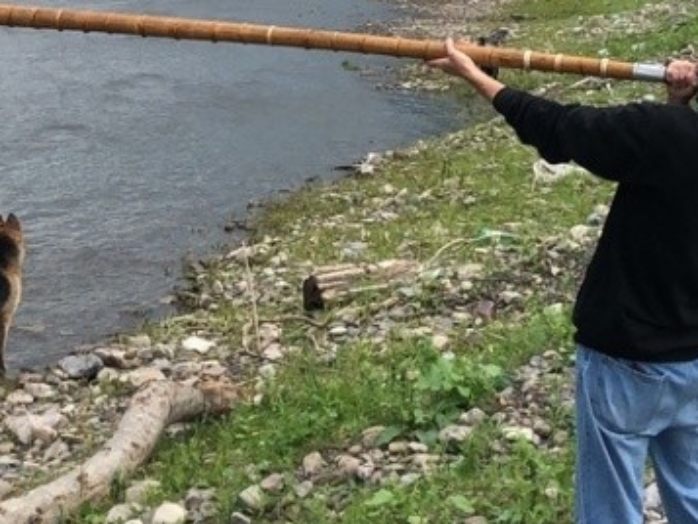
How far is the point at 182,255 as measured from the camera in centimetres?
1597

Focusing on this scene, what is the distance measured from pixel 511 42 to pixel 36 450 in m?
25.6

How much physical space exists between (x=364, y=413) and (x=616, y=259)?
150 inches

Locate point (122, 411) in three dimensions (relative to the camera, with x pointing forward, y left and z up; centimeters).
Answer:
(985, 193, -127)

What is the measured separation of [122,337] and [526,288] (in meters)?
4.53

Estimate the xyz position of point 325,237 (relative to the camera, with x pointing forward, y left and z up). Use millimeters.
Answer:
(14889, 300, 311)

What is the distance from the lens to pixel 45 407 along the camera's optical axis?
415 inches

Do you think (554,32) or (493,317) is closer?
(493,317)

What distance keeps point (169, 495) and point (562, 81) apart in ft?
54.7

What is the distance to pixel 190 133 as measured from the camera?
2443 centimetres

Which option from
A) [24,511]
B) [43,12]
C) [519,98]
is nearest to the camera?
[519,98]

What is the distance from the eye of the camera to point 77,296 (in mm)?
14329

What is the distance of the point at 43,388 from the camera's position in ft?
36.1

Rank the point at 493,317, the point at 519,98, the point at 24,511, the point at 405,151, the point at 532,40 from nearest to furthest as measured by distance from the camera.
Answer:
the point at 519,98, the point at 24,511, the point at 493,317, the point at 405,151, the point at 532,40

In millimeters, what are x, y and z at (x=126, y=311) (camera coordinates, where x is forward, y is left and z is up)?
(13674, 2627, -588)

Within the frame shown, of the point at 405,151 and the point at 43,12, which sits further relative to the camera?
the point at 405,151

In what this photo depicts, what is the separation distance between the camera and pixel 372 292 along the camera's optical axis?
11.5 meters

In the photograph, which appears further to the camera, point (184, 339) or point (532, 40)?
point (532, 40)

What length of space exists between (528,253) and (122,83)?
2150 centimetres

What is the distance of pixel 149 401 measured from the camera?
8.66m

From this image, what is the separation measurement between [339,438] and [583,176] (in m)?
7.97

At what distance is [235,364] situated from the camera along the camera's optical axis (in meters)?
10.6

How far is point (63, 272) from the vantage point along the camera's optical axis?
1524cm
